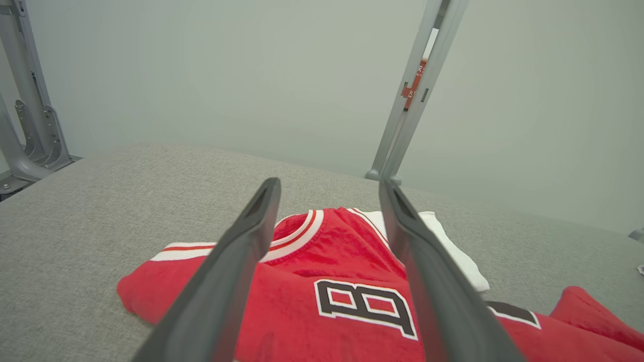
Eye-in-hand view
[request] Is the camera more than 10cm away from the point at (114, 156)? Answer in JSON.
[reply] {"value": true}
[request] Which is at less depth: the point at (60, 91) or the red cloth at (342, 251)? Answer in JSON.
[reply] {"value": "red cloth at (342, 251)"}
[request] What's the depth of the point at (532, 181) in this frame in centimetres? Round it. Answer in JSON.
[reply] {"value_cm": 72}
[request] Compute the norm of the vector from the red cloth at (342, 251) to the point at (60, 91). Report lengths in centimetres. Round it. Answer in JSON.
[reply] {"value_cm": 94}
